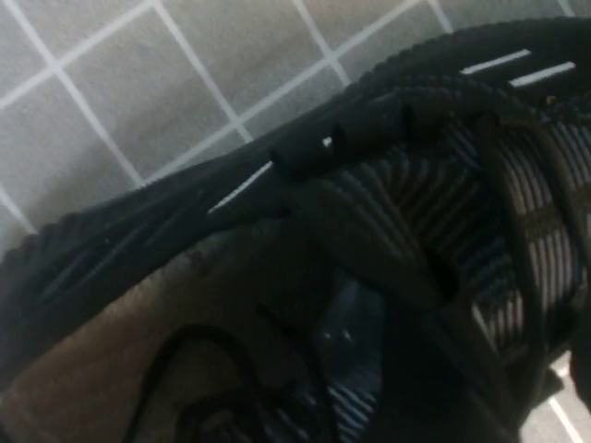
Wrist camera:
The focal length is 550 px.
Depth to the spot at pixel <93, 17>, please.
around 0.191 m
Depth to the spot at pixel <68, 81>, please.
around 0.192 m
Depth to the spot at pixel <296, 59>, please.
around 0.198 m
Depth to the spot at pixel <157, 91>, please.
around 0.195 m
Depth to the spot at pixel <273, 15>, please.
around 0.196 m
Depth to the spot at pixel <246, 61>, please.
around 0.197 m
